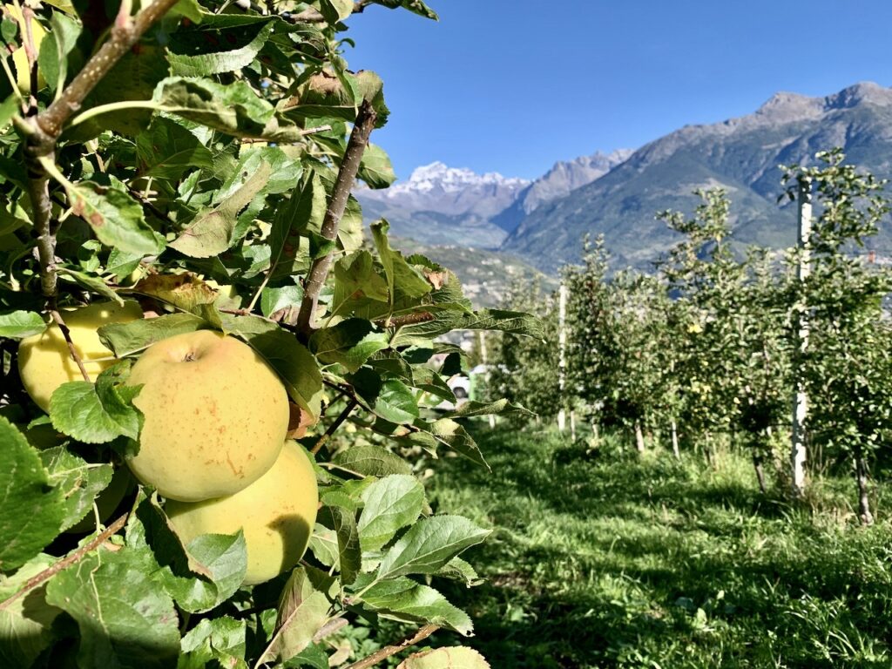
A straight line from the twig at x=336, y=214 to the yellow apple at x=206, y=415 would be 11.4 centimeters long.
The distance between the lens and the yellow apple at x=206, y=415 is 38.6 centimeters.
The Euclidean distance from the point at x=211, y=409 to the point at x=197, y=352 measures 3.0 centimeters.
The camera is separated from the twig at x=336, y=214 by 39.8 centimeters.
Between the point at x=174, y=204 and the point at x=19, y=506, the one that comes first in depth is the point at x=19, y=506.
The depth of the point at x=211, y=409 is 38.7 centimeters.
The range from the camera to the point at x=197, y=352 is 39.5 centimeters.
